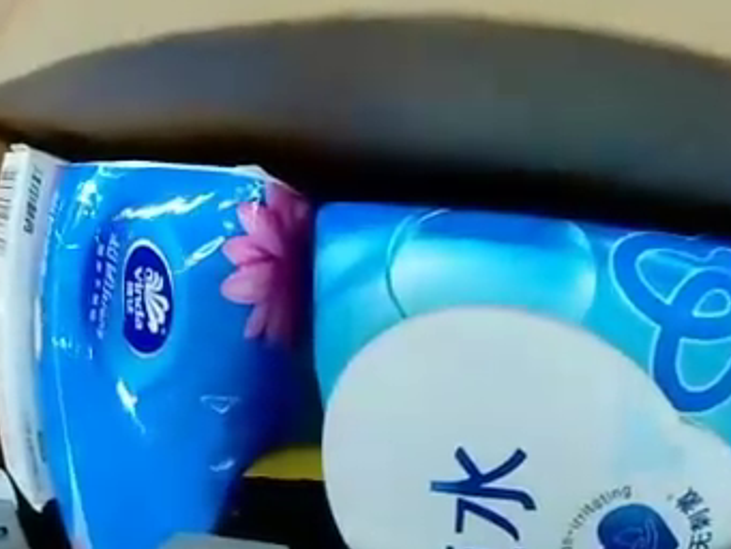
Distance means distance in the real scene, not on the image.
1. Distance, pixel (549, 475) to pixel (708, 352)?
Approximately 0.034 m.
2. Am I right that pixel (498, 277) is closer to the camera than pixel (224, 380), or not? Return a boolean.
True
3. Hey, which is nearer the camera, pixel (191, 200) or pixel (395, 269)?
I'd say pixel (395, 269).
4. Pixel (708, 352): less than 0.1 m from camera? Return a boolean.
True
